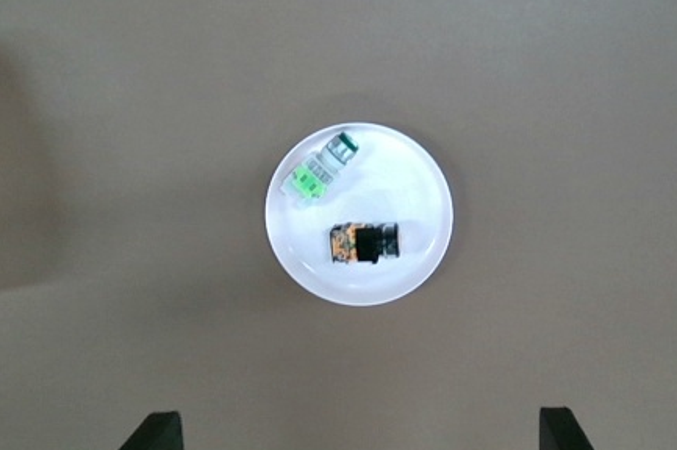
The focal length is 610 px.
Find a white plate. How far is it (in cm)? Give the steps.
Position in the image: (391, 182)
Opposite edges: (266, 214), (452, 214)
Size in the image = 452 - 266 = 186 px
Real size ≈ 18.4 cm
Distance from the camera = focal length · real size / size in the image = 610 · 18.4 / 186 = 60.3 cm
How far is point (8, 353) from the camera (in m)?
0.650
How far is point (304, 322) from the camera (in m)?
0.638
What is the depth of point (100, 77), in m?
0.588
